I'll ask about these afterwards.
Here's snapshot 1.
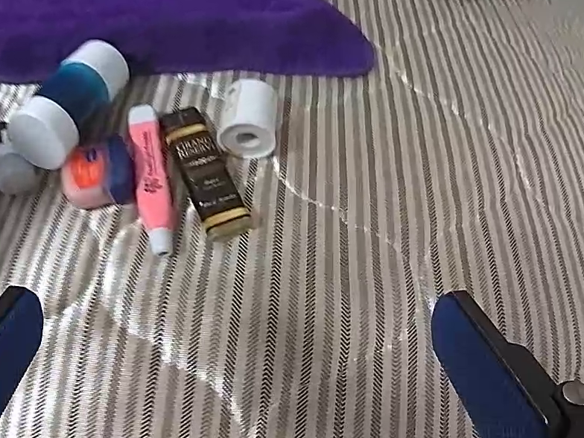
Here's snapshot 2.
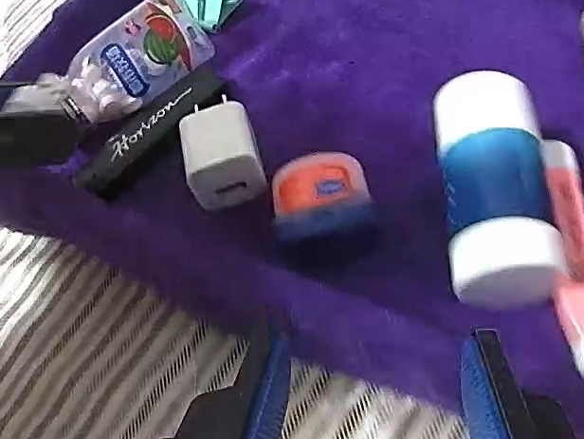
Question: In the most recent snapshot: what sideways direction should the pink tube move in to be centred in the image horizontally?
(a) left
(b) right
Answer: (a) left

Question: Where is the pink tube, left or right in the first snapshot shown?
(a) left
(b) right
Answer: (a) left

